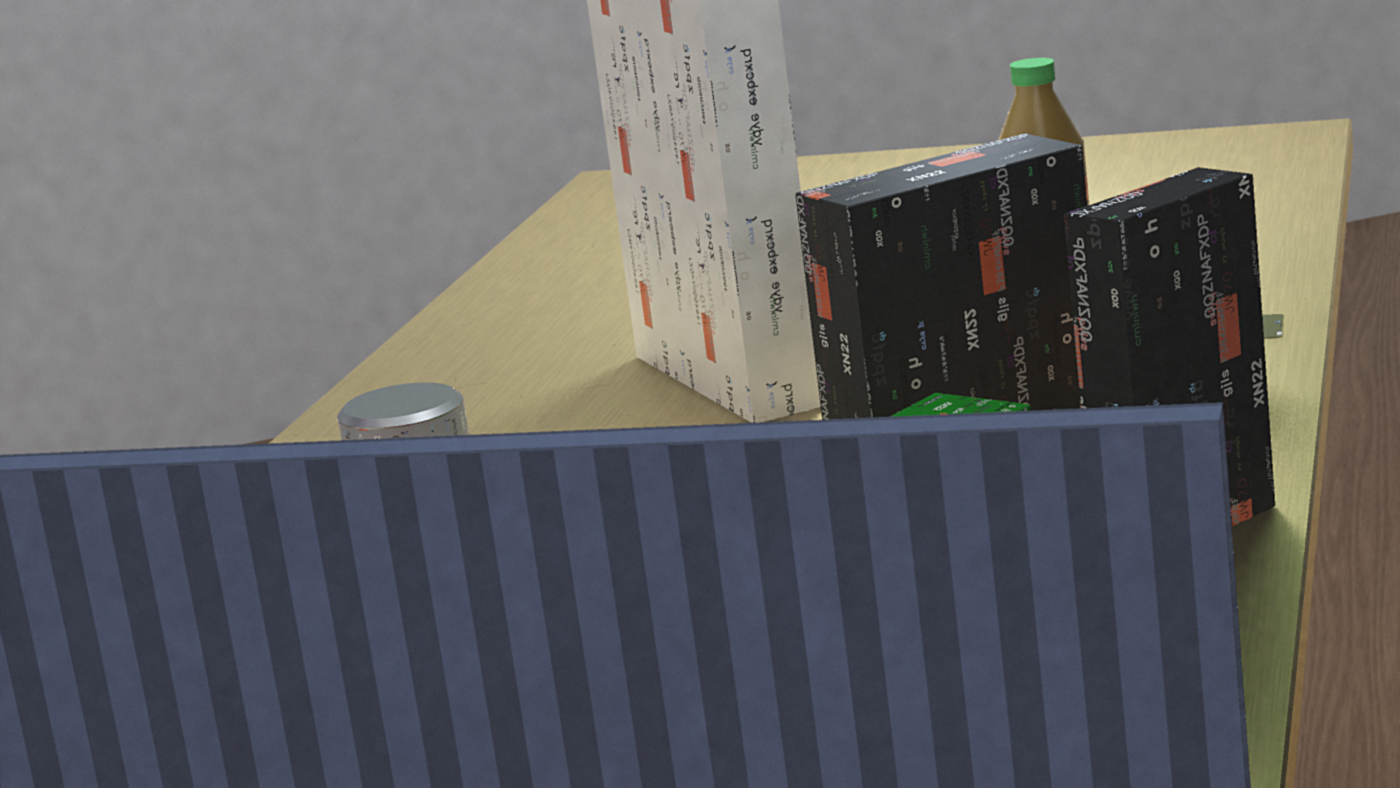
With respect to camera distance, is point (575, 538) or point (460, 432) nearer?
point (575, 538)

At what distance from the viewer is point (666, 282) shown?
1916mm

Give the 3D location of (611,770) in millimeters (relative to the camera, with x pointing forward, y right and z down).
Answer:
(961, -31, 132)

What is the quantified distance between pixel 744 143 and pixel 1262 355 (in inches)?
15.75

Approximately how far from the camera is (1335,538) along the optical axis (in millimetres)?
3745

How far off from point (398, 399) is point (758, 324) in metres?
0.30

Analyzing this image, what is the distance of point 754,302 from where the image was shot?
180.4 cm

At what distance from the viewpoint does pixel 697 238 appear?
1.84 m

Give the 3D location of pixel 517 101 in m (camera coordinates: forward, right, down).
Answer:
(4.781, -0.318, -0.510)

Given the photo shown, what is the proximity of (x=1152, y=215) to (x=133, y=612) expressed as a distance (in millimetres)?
669

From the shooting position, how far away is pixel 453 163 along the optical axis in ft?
15.68

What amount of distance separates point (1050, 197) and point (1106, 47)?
3.49 m

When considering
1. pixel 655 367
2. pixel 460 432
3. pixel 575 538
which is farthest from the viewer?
pixel 655 367

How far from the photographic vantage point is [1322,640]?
3.43 meters

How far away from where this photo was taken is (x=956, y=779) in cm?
93.0

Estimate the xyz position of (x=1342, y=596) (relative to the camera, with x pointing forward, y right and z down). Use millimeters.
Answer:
(3552, 832, 262)

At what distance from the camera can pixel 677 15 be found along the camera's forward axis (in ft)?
5.85

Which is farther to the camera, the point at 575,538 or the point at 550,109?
the point at 550,109

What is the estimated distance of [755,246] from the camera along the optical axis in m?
1.79

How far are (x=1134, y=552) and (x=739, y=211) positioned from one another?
920 millimetres

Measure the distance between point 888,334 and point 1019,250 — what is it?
3.99 inches

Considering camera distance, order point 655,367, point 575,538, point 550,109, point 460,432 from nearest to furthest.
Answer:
point 575,538
point 460,432
point 655,367
point 550,109

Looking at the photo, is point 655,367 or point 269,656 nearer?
point 269,656
